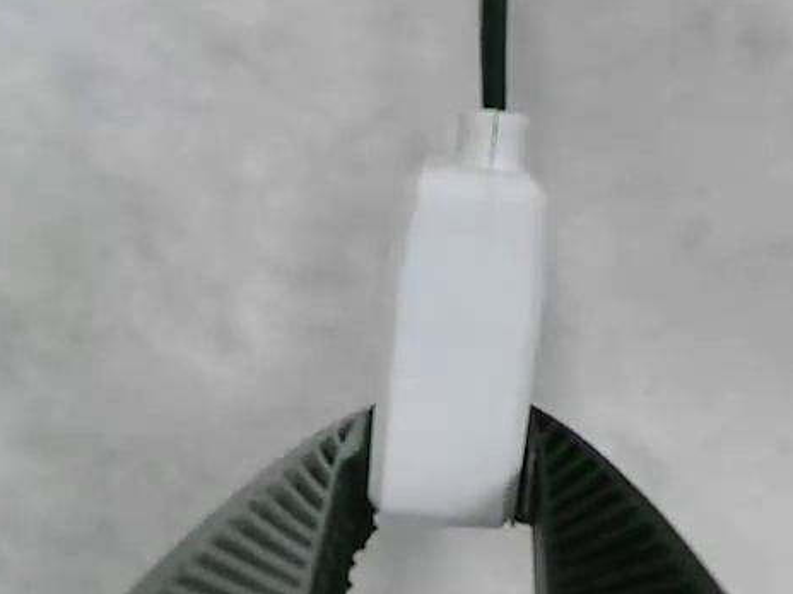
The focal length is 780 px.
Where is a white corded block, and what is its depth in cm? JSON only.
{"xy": [467, 296], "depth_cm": 10.6}
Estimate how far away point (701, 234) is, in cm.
13.3
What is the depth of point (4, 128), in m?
0.131
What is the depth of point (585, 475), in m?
0.105
